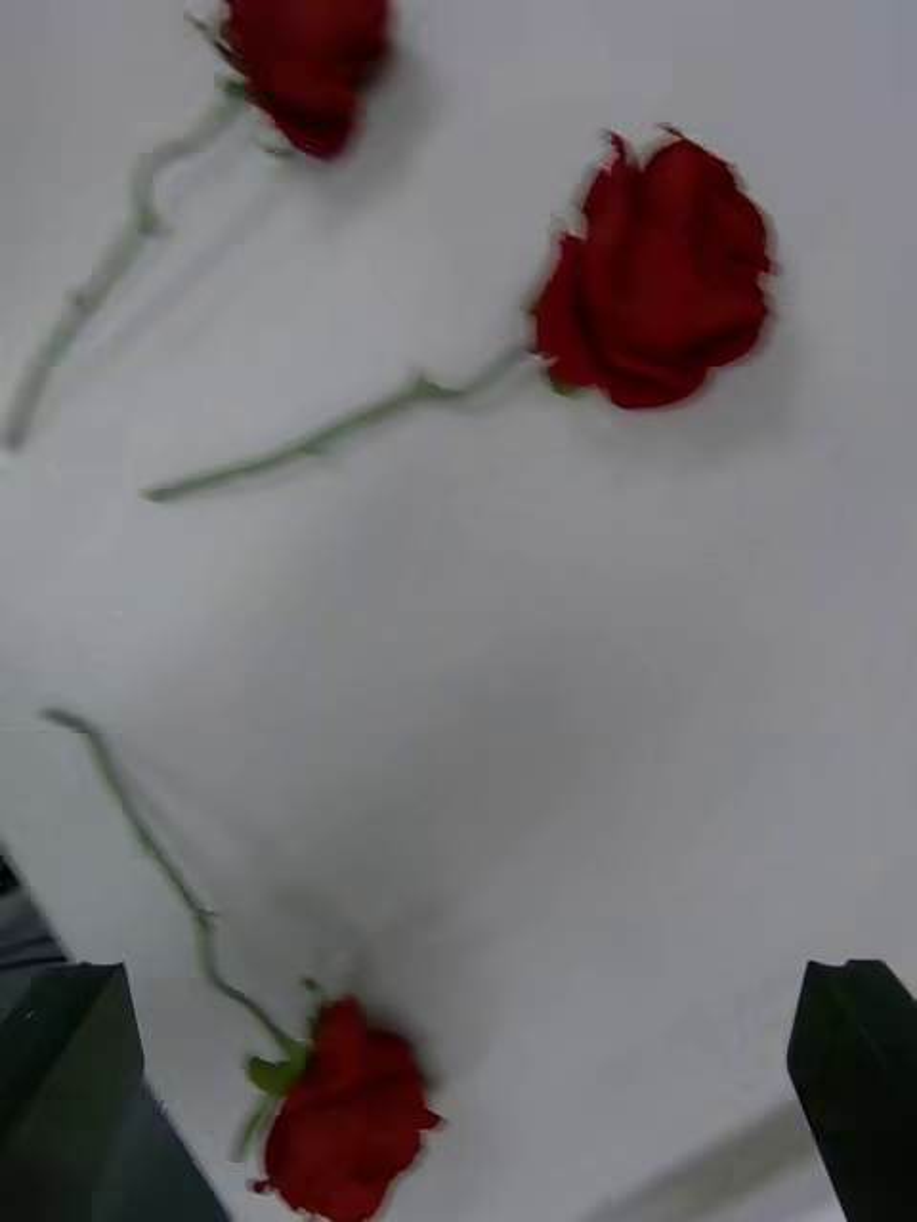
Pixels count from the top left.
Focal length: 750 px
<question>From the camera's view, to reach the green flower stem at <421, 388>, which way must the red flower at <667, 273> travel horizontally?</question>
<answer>left</answer>
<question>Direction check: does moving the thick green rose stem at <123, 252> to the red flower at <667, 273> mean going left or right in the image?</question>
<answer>right</answer>
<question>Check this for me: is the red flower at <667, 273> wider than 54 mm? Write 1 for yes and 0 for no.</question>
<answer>1</answer>
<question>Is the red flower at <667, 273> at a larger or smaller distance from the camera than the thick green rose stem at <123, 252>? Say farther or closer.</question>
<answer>closer</answer>
